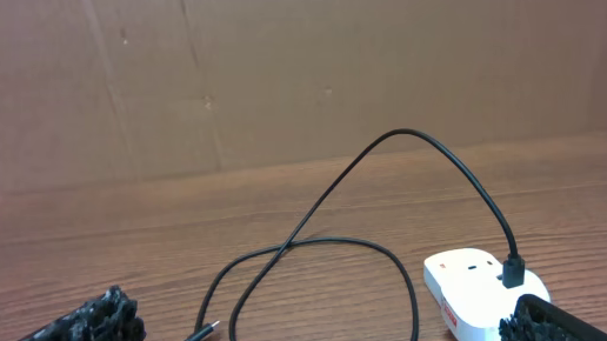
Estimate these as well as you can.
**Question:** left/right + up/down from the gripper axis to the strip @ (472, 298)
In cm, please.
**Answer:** 9.8 centimeters to the right, 11.6 centimeters down.

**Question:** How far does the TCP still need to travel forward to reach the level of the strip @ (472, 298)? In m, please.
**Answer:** 0.131 meters.

